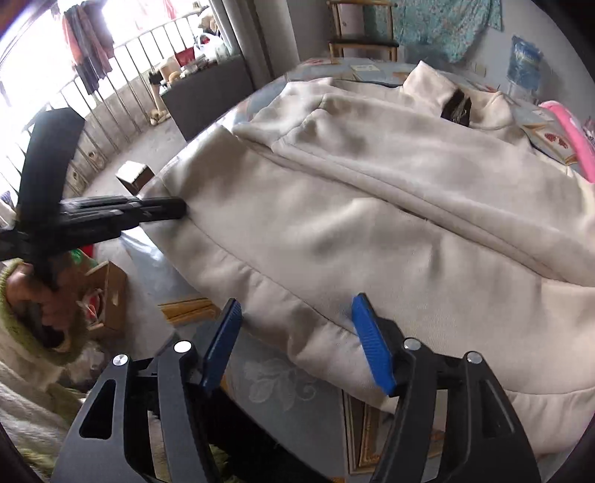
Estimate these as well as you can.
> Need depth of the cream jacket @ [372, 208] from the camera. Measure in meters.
0.153
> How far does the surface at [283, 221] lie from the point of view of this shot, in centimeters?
16.6
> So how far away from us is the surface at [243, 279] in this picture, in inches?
5.8
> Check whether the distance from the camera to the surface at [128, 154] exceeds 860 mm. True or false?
True
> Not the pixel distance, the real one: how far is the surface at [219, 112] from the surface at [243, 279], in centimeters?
152.8
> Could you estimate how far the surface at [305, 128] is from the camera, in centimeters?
21.4
